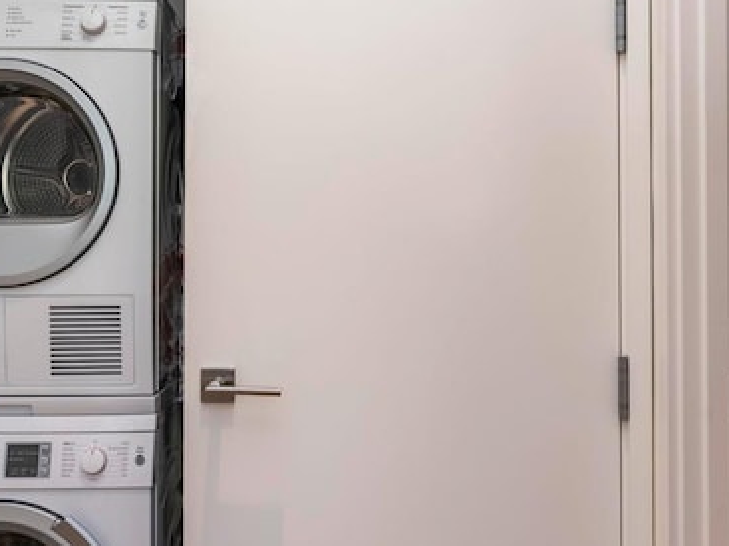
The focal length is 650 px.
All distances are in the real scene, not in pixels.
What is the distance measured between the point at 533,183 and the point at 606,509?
0.67m

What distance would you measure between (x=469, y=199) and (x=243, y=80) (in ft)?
1.70

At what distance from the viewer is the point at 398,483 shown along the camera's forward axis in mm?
1291

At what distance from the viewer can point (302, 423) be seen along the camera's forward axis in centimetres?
129

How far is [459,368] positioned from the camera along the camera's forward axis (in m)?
1.31

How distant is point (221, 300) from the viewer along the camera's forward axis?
1.31 meters

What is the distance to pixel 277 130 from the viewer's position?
133 cm

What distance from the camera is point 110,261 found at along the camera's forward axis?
1.35 m

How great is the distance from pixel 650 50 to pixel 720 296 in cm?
48

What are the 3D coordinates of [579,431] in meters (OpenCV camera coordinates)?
(0.43, 0.32, 1.31)

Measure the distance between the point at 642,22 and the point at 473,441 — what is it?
0.87 meters

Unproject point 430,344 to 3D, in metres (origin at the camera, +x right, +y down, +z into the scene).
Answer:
(0.13, 0.15, 1.32)

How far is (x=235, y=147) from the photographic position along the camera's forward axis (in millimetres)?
1326

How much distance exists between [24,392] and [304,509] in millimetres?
649

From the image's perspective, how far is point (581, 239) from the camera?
4.39 ft

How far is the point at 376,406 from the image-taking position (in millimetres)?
1303

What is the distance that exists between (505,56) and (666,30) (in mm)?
285

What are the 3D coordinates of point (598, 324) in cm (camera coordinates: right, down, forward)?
(47, 11, 133)
